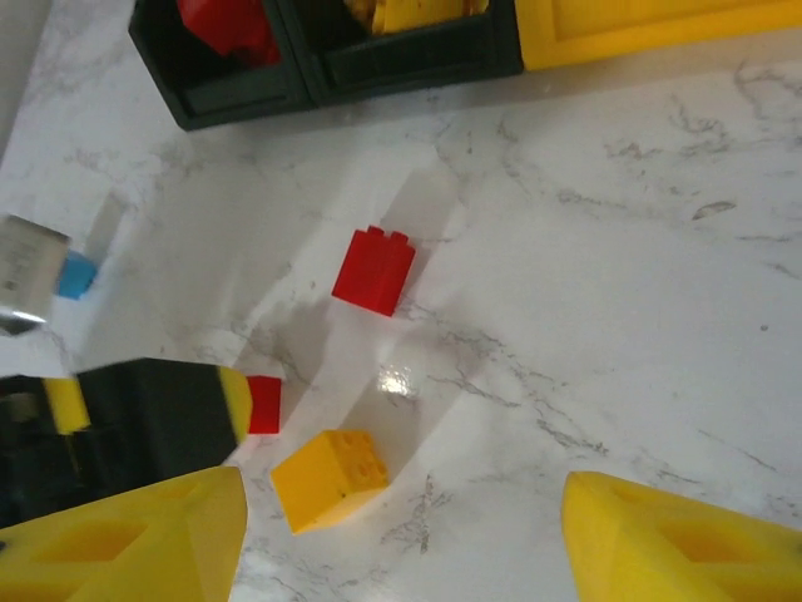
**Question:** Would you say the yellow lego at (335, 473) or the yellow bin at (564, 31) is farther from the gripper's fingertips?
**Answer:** the yellow bin

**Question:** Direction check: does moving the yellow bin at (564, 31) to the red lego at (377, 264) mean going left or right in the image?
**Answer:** left

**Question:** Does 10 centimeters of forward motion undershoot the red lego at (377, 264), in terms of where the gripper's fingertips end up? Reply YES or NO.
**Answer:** YES

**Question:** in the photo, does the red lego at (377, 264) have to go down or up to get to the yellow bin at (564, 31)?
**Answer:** up

